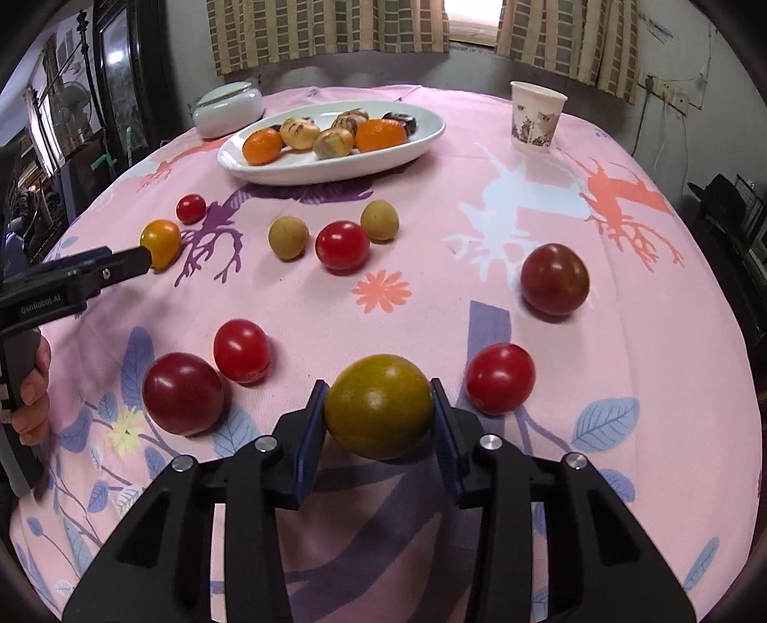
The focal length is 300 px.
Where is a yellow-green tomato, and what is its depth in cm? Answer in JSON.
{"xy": [378, 405], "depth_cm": 9.4}
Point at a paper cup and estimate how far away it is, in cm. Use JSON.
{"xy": [536, 116], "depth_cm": 25.0}
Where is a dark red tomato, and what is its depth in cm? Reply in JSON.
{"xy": [554, 279], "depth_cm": 13.0}
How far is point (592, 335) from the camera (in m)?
0.14
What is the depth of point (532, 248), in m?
0.18
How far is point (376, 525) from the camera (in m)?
0.09
